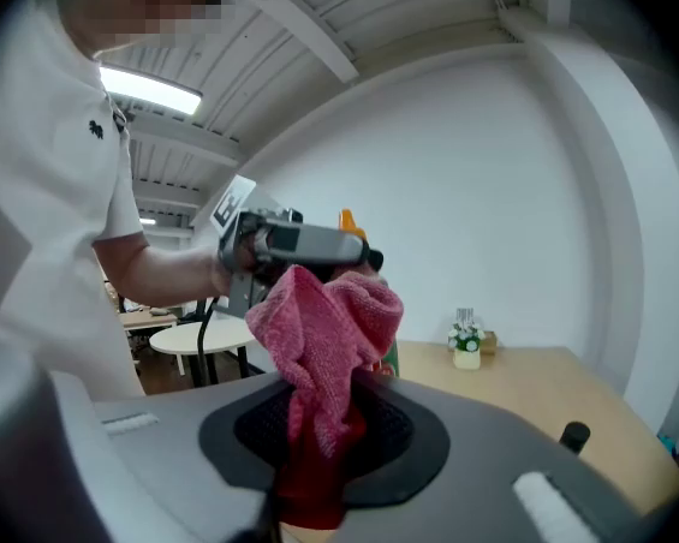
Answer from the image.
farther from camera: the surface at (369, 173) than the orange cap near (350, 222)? yes
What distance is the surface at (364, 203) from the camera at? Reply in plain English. From the lens, the surface at (364, 203) is about 45.3 inches away.
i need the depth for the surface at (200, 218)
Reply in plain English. The camera depth at the surface at (200, 218) is 119.6 inches.
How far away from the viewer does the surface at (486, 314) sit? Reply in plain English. The surface at (486, 314) is at a depth of 30.1 inches.
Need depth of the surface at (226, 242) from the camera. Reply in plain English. The z-distance from the camera to the surface at (226, 242) is 6.3 inches.
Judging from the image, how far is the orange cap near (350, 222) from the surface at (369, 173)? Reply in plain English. In the real scene, the orange cap near (350, 222) and the surface at (369, 173) are separated by 45.1 inches, point to point.
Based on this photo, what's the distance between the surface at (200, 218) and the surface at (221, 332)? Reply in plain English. The surface at (200, 218) and the surface at (221, 332) are 118.9 inches apart.
